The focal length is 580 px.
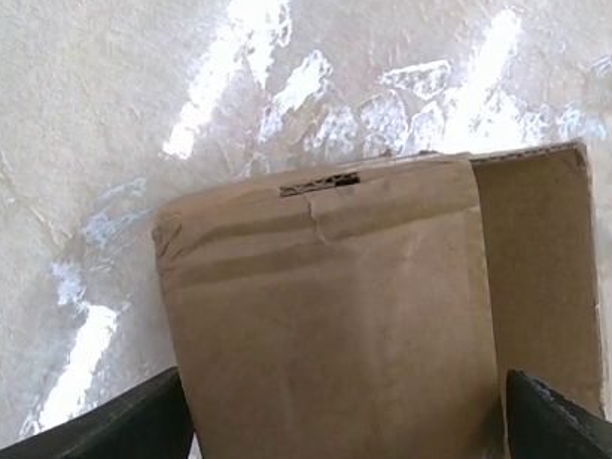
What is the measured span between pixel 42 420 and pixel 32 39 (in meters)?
0.12

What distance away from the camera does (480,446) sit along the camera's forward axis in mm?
126

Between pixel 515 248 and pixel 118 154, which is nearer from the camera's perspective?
pixel 515 248

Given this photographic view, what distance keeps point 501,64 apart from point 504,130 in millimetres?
22

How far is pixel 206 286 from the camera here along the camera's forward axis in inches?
4.73

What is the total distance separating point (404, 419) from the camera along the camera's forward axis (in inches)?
4.79

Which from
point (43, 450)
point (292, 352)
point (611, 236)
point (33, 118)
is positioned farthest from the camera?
point (611, 236)

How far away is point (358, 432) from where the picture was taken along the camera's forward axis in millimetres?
121

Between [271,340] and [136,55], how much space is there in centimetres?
10.8

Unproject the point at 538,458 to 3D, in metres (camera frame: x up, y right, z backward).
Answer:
(-0.046, 0.047, -0.108)

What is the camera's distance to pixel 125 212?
0.19 meters

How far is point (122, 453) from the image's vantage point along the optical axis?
0.10 meters

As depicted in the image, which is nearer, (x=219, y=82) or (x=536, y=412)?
(x=536, y=412)

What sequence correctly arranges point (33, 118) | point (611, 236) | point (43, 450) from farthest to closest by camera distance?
1. point (611, 236)
2. point (33, 118)
3. point (43, 450)

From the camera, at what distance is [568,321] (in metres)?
0.14

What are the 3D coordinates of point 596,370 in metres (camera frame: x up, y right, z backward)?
(-0.036, 0.074, -0.138)

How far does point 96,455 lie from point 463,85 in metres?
0.16

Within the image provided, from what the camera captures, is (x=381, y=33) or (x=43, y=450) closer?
(x=43, y=450)

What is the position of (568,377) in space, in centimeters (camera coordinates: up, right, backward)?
(-3.7, 6.6, -13.7)

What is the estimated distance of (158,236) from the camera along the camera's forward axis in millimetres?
121

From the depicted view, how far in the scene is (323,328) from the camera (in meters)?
0.12

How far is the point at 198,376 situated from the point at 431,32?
0.14 metres

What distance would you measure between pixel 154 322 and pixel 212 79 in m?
0.08
